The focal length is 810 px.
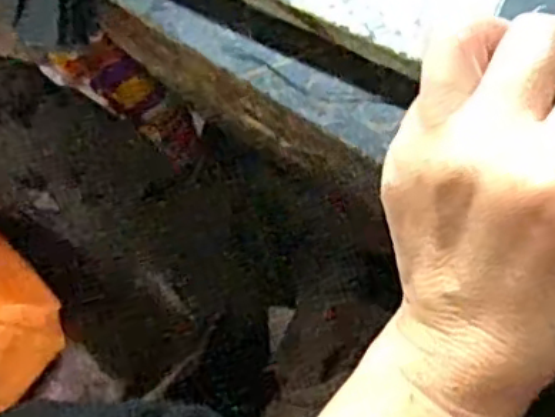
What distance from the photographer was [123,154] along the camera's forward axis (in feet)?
2.10

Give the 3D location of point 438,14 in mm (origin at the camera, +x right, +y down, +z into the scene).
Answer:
(65, -78, 314)

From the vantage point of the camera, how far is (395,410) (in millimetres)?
262

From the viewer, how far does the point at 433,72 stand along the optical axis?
0.24m

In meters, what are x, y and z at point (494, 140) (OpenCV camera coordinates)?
(0.065, -0.020, 0.235)

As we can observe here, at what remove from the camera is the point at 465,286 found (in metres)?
0.25

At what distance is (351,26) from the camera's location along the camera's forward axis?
0.32 metres

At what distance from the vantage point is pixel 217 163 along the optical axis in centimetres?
65.7

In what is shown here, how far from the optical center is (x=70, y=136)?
63.5cm

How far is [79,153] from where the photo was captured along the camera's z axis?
634 mm

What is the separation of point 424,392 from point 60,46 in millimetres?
235

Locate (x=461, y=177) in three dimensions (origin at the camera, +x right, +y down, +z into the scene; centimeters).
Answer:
(5.6, -0.9, 23.7)

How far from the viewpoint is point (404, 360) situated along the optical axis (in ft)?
0.87
